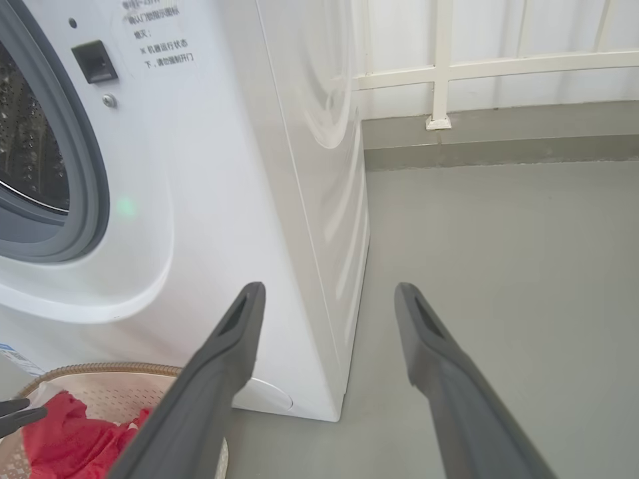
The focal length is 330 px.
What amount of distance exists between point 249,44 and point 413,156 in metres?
0.74

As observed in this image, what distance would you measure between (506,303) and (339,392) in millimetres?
317

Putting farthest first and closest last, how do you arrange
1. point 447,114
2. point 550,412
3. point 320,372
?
point 447,114
point 550,412
point 320,372

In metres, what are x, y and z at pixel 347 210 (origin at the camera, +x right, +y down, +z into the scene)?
(0.039, -0.039, 0.445)

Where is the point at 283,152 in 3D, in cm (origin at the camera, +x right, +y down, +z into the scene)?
(-2.4, -5.8, 21.7)

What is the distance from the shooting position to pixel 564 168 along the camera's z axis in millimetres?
794

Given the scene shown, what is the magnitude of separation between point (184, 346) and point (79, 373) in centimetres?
17.7

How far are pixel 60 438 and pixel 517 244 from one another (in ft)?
2.42

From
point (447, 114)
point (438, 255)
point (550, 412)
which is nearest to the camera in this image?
point (550, 412)

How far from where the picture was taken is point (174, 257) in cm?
25.3

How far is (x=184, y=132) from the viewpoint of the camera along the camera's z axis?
18.2cm

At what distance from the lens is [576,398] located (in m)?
0.39

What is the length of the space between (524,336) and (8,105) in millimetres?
823

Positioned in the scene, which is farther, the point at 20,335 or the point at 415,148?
the point at 415,148

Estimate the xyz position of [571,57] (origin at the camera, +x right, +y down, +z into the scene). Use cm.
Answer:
(59.2, -42.8, 74.0)

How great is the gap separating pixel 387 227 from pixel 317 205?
1.468 ft

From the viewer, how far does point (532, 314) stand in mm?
494

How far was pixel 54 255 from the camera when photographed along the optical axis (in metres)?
0.32

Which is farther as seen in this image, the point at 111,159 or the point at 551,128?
the point at 551,128

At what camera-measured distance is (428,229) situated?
69.1 cm

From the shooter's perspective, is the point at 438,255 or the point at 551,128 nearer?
the point at 438,255

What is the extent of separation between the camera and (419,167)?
873 mm

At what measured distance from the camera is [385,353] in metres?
0.48
